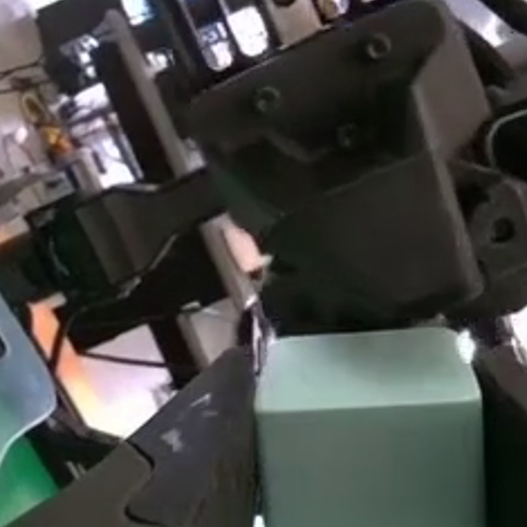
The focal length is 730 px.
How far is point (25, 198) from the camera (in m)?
0.59
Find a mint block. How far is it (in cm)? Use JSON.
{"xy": [364, 469], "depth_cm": 9.1}
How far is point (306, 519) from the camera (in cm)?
9.2
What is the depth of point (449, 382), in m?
0.09
